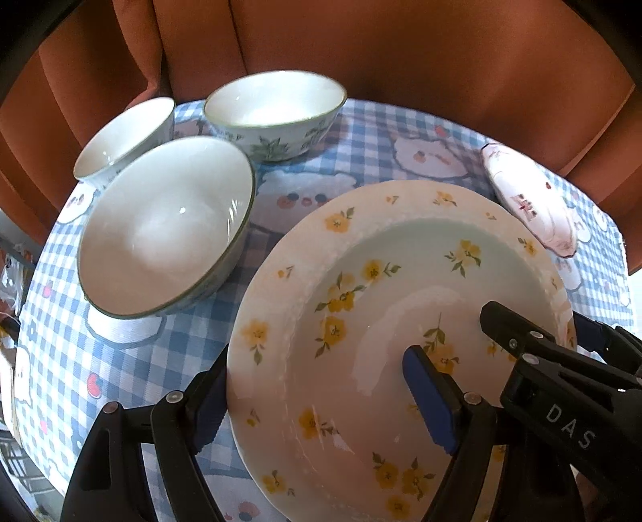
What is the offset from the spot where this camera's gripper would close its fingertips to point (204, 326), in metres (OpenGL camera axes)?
(-0.083, 0.003, -0.027)

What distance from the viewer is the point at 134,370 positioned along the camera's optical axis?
5.44 inches

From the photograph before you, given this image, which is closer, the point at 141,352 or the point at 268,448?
the point at 268,448

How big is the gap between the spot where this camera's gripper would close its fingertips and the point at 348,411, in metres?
0.038

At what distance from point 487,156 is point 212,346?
339 mm

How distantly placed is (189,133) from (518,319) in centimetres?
36.9

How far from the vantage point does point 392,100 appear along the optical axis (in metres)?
0.279

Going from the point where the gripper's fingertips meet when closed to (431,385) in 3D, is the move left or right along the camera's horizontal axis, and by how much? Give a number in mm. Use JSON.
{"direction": "right", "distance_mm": 41}

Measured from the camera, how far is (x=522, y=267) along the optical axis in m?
0.111

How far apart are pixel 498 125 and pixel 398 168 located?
0.242 metres

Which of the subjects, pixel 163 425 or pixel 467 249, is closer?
pixel 163 425

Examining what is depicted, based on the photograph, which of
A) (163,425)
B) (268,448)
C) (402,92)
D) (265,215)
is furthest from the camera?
(402,92)

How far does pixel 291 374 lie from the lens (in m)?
0.095

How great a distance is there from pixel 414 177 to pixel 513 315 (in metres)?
0.182

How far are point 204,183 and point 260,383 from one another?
0.431ft

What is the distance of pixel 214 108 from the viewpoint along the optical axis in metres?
0.165

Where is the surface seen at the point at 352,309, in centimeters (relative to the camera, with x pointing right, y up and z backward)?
(1.4, -1.4, -12.0)

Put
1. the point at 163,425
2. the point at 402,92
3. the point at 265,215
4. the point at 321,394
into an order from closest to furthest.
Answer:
the point at 163,425 < the point at 321,394 < the point at 265,215 < the point at 402,92

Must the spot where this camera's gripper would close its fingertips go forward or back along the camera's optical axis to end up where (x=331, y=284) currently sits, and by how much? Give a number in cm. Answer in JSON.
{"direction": "back", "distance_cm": 2.0}

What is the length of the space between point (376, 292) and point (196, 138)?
15.2 centimetres

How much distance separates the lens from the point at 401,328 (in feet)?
0.407

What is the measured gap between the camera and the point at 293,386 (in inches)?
3.77

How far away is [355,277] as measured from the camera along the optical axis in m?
0.117

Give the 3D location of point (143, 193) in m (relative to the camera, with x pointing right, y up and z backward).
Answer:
(-0.130, 0.063, -0.136)

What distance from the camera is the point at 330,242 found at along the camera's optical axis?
0.109 metres

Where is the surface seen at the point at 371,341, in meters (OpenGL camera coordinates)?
(0.024, -0.031, -0.122)

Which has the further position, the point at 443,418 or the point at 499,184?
the point at 499,184
